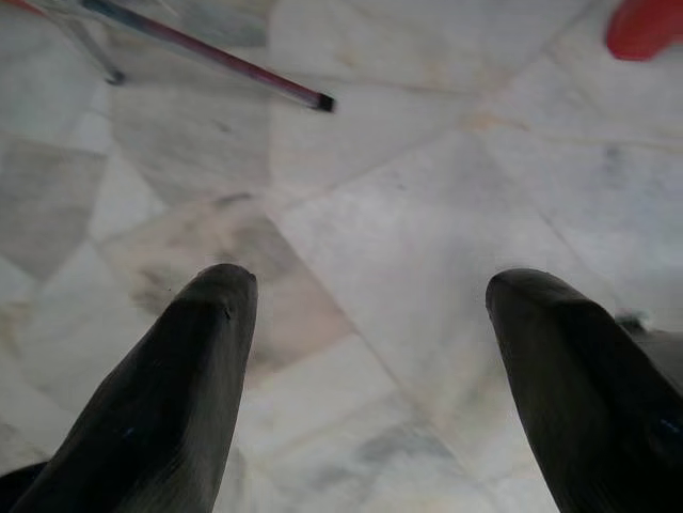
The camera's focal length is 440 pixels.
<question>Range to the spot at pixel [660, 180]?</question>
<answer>586 mm</answer>
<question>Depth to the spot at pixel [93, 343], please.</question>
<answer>853 mm</answer>
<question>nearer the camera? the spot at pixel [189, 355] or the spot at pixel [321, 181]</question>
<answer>The spot at pixel [189, 355]</answer>
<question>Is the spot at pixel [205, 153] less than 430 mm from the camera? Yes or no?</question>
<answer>No</answer>
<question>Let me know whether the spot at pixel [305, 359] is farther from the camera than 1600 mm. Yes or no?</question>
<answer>No</answer>
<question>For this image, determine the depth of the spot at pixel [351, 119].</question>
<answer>686 mm</answer>
